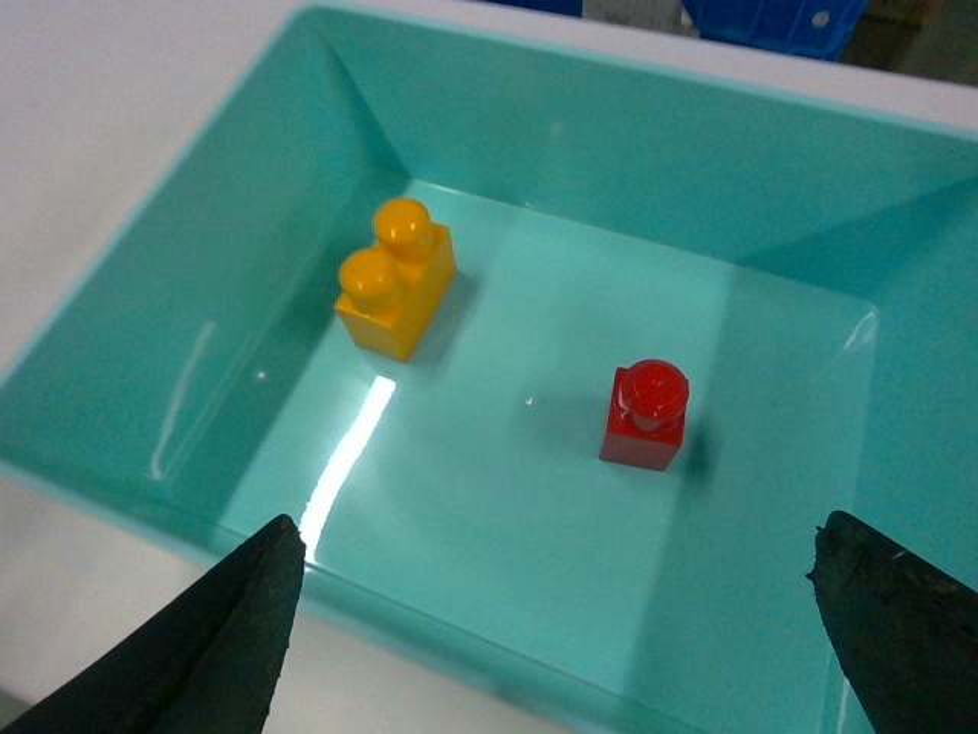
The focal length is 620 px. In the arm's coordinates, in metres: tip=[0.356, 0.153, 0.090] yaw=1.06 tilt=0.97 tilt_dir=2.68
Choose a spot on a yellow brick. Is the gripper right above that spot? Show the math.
Yellow brick: at (395, 279)
Where the gripper would land: (547, 611)
Gap right in the picture ≈ -0.065 m
Gap up in the picture ≈ 0.130 m
Picture right, in the arm's axes = (cos(yaw), sin(yaw)) = (cos(1.06), sin(1.06)) = (0.489, 0.872)
Picture up, in the arm's axes = (-sin(yaw), cos(yaw)) = (-0.872, 0.489)
Move = gap right * picture right + gap up * picture up = -0.065 * (0.489, 0.872) + 0.130 * (-0.872, 0.489) = (-0.145, 0.007) m
Goal = tip + move = (0.356, 0.153) + (-0.145, 0.007) = (0.211, 0.160) m
Distance to move = sqrt((-0.145)^2 + 0.007^2) = 0.145 m
Lined up (within 0.02 m)? 0.145 >= 0.02, so no
